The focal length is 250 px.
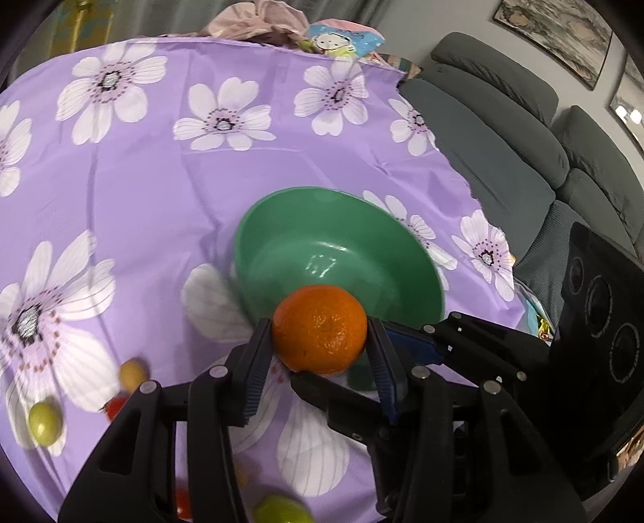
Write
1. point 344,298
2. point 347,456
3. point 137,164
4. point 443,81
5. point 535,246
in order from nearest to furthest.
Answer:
point 344,298 → point 347,456 → point 137,164 → point 535,246 → point 443,81

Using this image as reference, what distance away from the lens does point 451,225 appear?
594 mm

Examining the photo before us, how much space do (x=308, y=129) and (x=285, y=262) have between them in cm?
48.0

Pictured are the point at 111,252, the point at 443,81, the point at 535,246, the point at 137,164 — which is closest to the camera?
the point at 111,252

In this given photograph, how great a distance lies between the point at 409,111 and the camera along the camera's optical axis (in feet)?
2.137

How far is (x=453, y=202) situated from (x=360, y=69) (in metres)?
0.448

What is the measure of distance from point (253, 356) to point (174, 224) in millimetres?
238

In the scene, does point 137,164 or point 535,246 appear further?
point 535,246

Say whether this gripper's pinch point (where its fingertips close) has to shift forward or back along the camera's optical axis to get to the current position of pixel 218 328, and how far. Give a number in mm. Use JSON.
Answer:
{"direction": "forward", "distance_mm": 59}

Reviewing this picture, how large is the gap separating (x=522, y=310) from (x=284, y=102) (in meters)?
0.773

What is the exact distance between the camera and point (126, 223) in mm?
233

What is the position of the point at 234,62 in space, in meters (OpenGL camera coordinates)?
(-0.199, 0.452, -0.391)

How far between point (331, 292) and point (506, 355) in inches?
4.35

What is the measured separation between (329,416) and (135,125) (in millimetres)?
551

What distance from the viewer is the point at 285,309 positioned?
0.364ft

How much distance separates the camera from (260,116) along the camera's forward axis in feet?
1.713

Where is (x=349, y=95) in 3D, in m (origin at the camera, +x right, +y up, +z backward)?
(0.071, 0.456, -0.559)

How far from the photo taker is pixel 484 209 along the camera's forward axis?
1.870 feet

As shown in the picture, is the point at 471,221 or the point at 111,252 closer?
the point at 111,252

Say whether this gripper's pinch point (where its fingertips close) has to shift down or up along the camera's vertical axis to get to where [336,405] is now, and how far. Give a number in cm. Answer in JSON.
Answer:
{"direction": "down", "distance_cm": 2.1}

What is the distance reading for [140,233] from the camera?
232 mm

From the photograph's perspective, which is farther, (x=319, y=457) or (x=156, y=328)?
(x=156, y=328)

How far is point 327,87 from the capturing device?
52.9 cm

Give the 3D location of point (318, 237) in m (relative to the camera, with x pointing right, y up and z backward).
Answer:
(-0.006, 0.032, -0.309)

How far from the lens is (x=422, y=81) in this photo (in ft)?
2.312

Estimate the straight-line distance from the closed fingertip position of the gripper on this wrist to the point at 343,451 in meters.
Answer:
0.108

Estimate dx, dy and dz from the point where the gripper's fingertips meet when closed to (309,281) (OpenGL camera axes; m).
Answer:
(-0.015, 0.014, -0.152)
